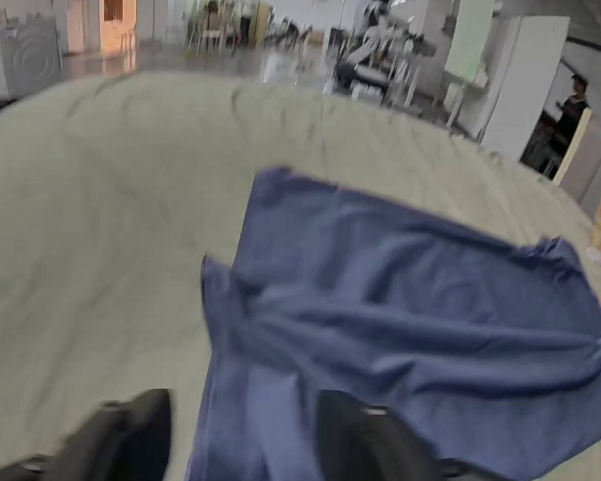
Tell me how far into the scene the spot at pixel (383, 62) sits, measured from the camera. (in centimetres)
Approximately 353.9 centimetres.

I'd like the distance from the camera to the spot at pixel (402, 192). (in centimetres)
Approximately 41.0 centimetres.

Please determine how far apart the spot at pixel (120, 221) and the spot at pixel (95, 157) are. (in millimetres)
Approximately 163 millimetres.

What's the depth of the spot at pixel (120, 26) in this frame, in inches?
Approximately 175.9 inches.

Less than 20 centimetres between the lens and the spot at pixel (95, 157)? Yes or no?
No.

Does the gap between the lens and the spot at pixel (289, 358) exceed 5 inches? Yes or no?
Yes.

